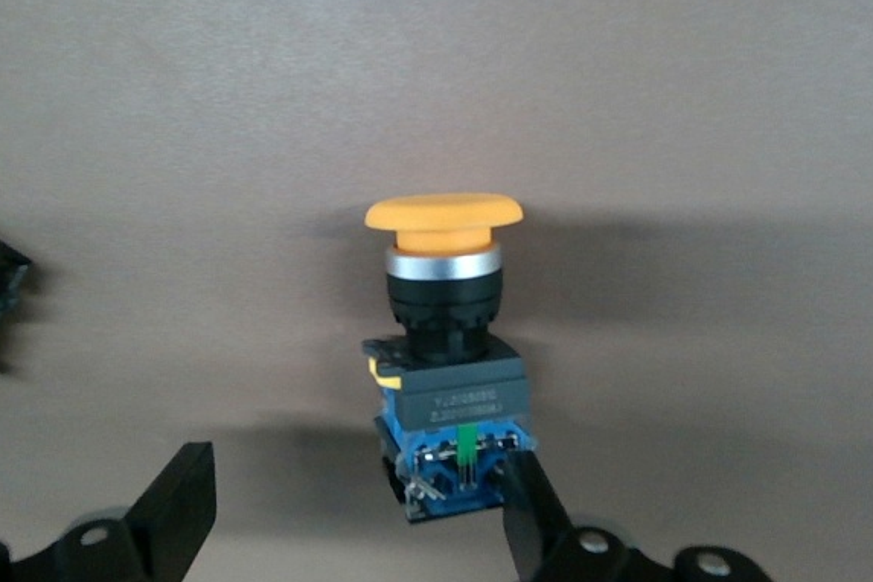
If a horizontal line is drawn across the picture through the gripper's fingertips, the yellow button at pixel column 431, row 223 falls above it.
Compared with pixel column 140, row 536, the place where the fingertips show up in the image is higher.
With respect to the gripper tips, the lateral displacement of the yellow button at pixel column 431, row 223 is 2 cm right.
